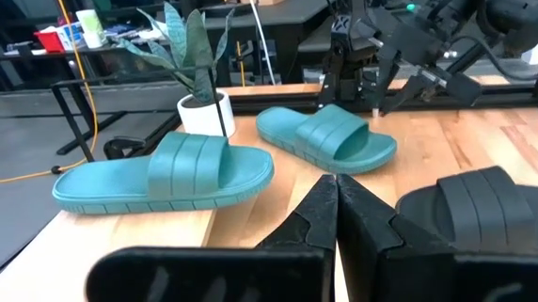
From the camera's view, the space between the placed slide near <201, 173> and the wide strap near <323, 133> lies on which side of the placed slide near <201, 173>, left or right?
Answer:
right
Would sliding the black slide near <494, 215> leftward in the image start closing the horizontal gap to the placed slide near <201, 173>?
Answer:
yes
Which appears later when sweeping across the photo from left to right, the wide strap near <323, 133> or the black slide near <494, 215>?
Answer:
the black slide
Suppose a radar at the camera lens pinged once. Would the echo off the wide strap near <323, 133> arrive before the echo off the black slide near <494, 215>?
Answer:
no
